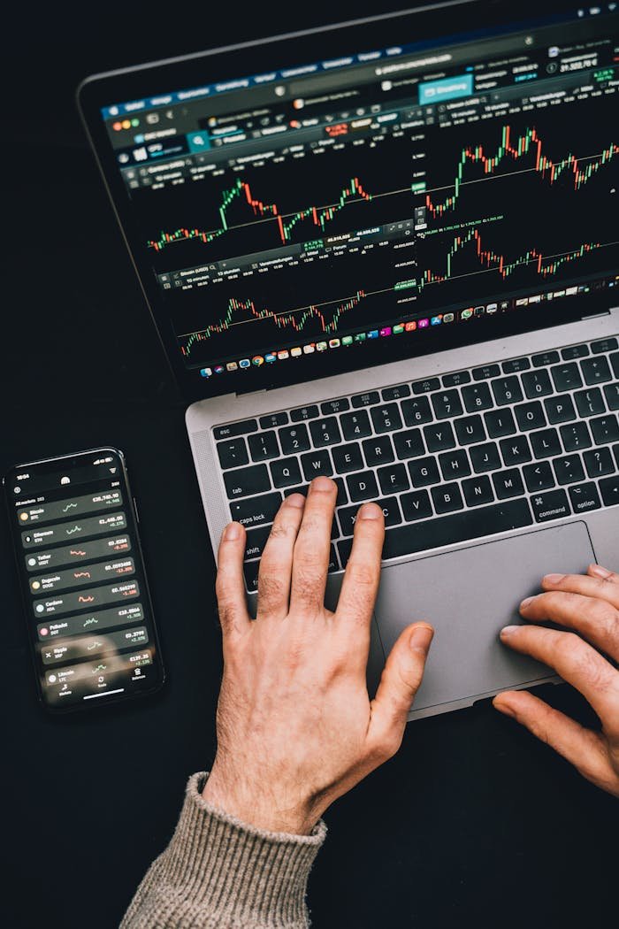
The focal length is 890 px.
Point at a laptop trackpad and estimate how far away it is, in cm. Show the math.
Position in the image: (476, 608)
Endpoints: (385, 654), (582, 522)
Size in pixels = √((582 - 385)² + (654 - 522)²) = 237 px
True size ≈ 13.3 cm
Distance from the camera = focal length × true size / size in pixels = 890 × 13.3 / 237 = 49.9 cm
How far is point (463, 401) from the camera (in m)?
0.518
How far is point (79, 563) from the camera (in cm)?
50.9
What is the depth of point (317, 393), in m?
0.517
